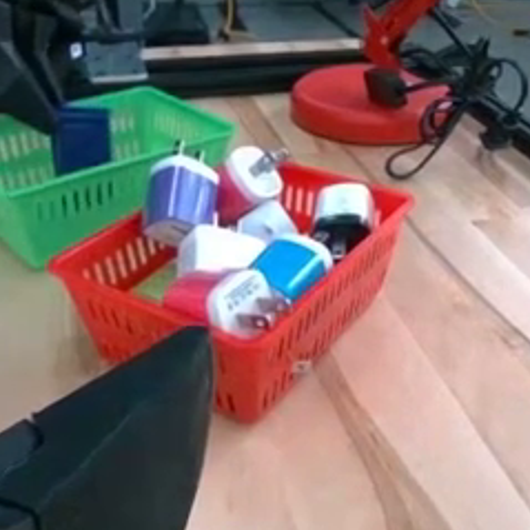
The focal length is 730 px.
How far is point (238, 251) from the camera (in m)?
0.332
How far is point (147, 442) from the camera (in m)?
0.080
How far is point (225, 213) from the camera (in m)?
0.370
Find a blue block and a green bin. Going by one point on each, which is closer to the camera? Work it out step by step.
Blue block: at (85, 123), depth ≈ 44.1 cm
Green bin: at (41, 209), depth ≈ 38.7 cm
Depths: 38.7 < 44.1
Closer: green bin
